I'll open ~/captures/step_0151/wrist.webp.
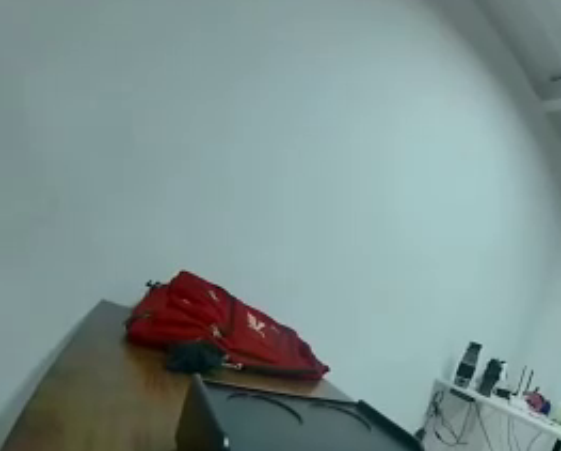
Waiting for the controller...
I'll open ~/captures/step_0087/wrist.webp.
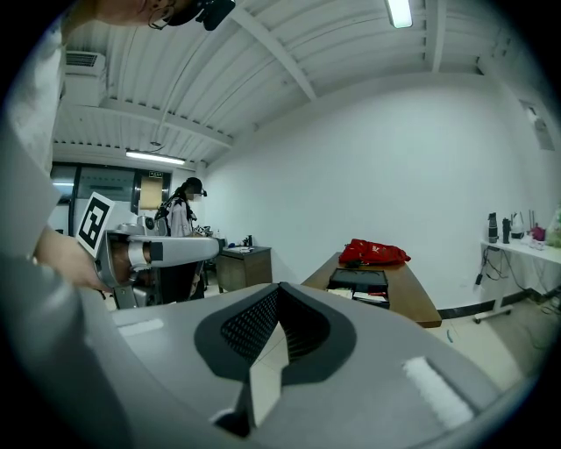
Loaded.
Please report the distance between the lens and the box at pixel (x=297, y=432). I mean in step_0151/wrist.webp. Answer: 27 cm
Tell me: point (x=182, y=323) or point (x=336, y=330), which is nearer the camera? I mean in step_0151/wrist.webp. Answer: point (x=182, y=323)
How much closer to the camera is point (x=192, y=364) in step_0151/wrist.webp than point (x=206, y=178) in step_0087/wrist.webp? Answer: 255 cm
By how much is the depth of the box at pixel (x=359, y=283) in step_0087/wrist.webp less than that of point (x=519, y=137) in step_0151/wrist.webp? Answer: 123 cm
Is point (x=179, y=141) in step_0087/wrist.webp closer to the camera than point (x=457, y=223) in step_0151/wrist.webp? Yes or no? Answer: no
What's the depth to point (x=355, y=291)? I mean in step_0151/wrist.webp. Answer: 123 cm
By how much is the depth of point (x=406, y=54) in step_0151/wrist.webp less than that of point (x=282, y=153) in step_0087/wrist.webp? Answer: 35 cm
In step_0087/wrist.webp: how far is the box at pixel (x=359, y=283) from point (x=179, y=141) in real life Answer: 360 cm
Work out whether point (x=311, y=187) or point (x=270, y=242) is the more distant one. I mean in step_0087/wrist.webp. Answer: point (x=270, y=242)
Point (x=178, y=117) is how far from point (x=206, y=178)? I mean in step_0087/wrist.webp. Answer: 172 cm
